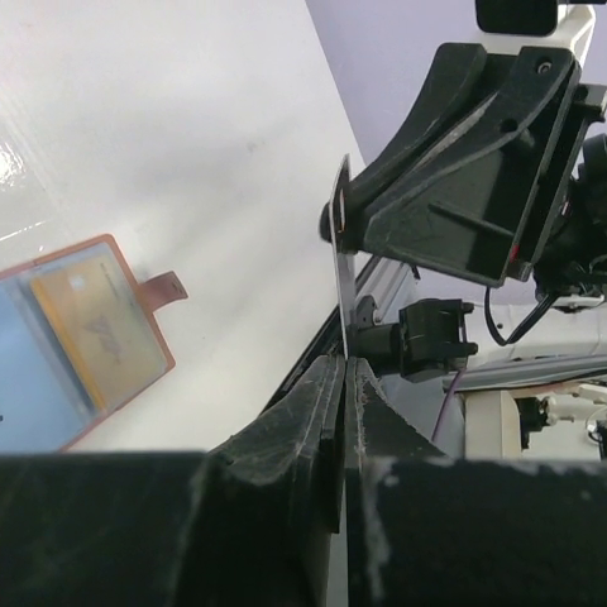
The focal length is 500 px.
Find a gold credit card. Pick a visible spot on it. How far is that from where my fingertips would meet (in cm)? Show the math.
Where the fingertips would meet: at (348, 362), depth ≈ 15.0 cm
Gold credit card: at (86, 297), depth ≈ 30.4 cm
Ahead = object depth - fingertip depth = 30.4 - 15.0 = 15.4 cm
Right of the fingertips ≈ -16.6 cm
Down from the fingertips ≈ -2.3 cm
Distance = √(ahead² + right² + down²) = √(15.4² + (-16.6)² + (-2.3)²) = 22.8 cm
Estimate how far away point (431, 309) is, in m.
0.547
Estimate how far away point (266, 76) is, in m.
0.543
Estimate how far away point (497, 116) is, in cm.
19.8
